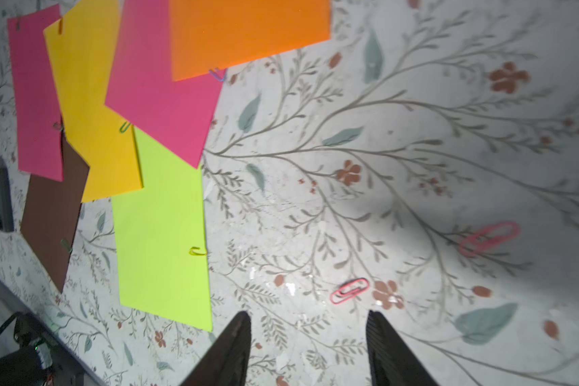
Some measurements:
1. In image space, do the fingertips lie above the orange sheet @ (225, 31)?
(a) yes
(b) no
b
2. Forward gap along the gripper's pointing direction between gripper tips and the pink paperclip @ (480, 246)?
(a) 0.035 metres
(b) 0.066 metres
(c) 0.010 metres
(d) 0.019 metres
a
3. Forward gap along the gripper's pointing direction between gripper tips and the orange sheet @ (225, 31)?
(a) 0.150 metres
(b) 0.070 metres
a
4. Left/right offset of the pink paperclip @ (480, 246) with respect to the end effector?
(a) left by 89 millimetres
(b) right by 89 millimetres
b
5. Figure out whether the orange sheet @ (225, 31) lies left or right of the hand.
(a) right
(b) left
b
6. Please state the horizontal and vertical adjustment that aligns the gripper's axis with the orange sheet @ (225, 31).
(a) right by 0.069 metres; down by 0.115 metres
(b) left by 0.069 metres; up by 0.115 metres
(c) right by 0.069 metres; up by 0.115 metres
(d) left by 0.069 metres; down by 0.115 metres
b
